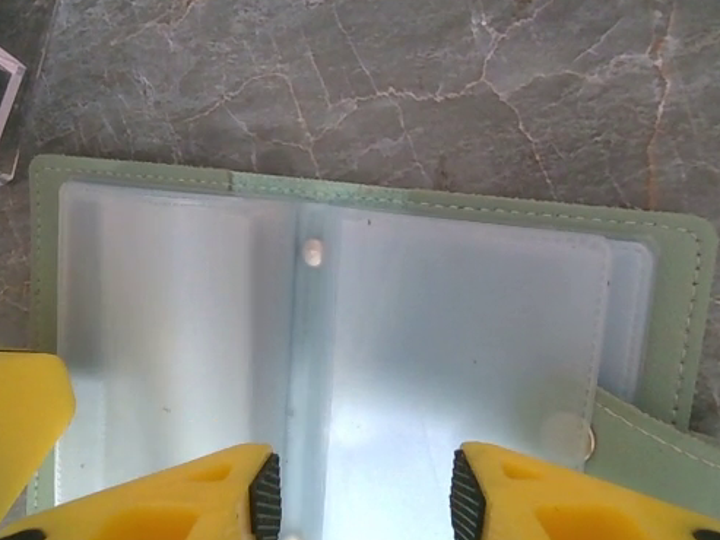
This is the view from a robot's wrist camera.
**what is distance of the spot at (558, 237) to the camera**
I'd say 11.2 centimeters.

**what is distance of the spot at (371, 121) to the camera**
I'd say 12.3 centimeters.

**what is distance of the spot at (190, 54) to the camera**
I'd say 13.5 centimeters.

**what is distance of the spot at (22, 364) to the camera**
I'd say 11.7 centimeters.

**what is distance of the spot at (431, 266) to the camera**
I'd say 11.7 centimeters.

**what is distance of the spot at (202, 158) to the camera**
I'd say 13.8 centimeters.

